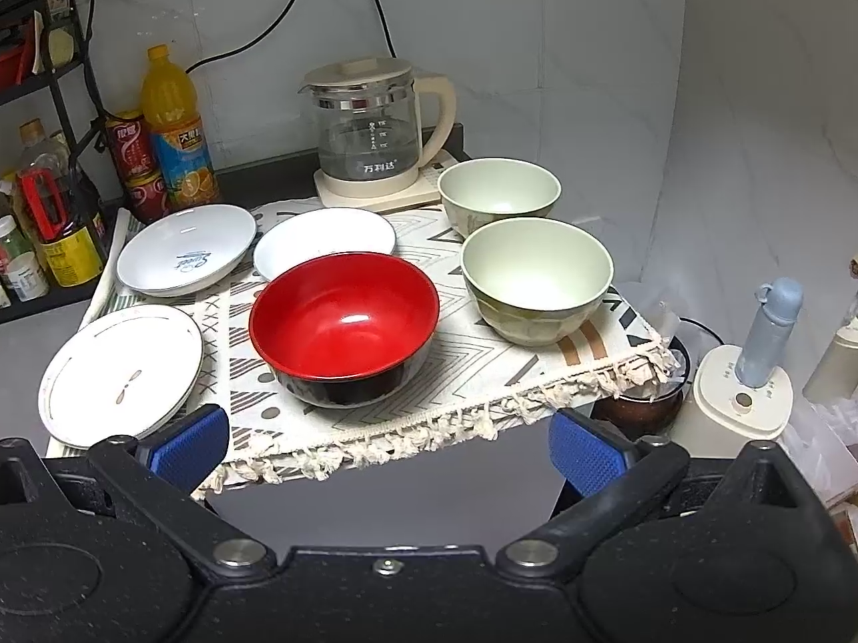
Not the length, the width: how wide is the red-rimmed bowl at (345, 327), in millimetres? 159
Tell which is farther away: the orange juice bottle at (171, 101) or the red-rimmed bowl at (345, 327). orange juice bottle
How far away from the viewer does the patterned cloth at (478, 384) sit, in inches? 17.7
